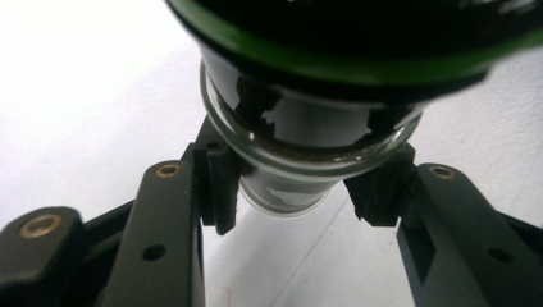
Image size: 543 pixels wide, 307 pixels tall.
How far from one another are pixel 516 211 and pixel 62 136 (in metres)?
0.30

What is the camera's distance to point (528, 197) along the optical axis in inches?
7.44

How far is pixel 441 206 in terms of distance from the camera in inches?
2.49

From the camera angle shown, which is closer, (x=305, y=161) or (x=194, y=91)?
(x=305, y=161)

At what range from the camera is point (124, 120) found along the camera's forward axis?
0.19 m

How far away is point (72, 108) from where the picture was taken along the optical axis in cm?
18.5

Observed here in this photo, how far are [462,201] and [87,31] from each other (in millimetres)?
255

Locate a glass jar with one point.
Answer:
[301,159]

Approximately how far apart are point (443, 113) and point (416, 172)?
0.532 ft

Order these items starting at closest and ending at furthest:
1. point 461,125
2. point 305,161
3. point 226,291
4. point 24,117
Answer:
1. point 305,161
2. point 226,291
3. point 24,117
4. point 461,125

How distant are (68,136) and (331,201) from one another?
17.5cm

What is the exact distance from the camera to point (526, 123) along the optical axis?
0.21 meters

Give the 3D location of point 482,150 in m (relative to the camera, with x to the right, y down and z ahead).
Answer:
(0.154, -0.002, 0.199)

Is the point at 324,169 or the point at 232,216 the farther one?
the point at 232,216

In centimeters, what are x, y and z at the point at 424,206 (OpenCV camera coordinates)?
(3.9, 1.3, 6.9)

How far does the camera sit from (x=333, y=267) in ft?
0.54

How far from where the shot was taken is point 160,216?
0.06 m

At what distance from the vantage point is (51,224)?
57 mm
